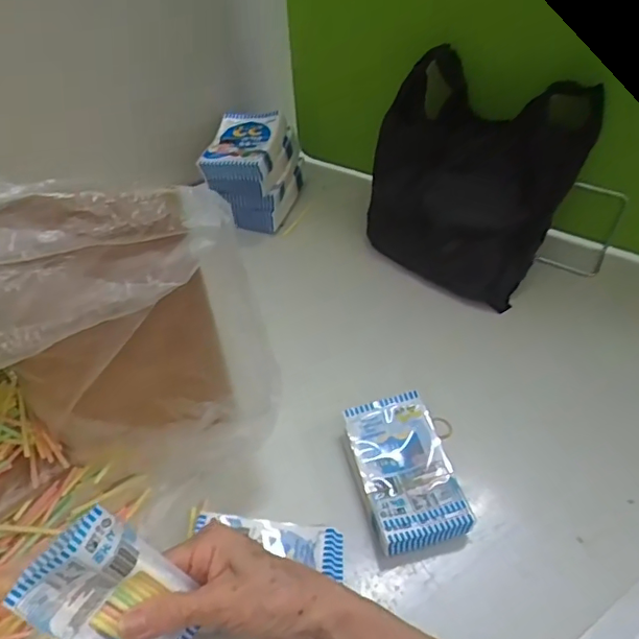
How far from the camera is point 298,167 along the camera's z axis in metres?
0.700

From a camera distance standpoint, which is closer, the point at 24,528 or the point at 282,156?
the point at 24,528

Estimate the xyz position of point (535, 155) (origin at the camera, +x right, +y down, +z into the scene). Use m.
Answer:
(0.198, -0.151, 0.539)

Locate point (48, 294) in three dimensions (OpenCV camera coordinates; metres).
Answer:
(-0.137, -0.012, 0.295)

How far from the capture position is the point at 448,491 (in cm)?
44.5

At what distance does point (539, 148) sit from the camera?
0.534m

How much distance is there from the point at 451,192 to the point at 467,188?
1.5 centimetres

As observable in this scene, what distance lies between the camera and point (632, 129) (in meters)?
0.595

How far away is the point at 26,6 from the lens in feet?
2.194

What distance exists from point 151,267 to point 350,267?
36.2 centimetres

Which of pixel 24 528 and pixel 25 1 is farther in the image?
pixel 25 1

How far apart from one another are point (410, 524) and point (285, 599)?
0.417ft

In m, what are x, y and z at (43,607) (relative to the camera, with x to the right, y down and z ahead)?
(-0.145, 0.151, 0.307)

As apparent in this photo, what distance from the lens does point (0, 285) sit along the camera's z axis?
0.284 m

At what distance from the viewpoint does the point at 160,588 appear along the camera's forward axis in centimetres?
33.8

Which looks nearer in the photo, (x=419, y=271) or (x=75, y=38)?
(x=419, y=271)

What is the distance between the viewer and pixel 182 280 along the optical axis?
31.5cm

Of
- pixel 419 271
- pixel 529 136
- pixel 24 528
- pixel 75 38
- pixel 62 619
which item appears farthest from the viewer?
pixel 75 38

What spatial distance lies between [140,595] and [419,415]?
0.808ft

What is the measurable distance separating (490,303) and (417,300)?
0.078m

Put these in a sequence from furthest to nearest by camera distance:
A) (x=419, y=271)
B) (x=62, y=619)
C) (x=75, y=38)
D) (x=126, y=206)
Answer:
(x=75, y=38), (x=419, y=271), (x=62, y=619), (x=126, y=206)

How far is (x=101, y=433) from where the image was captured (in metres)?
0.450

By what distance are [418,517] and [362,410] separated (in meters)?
0.096
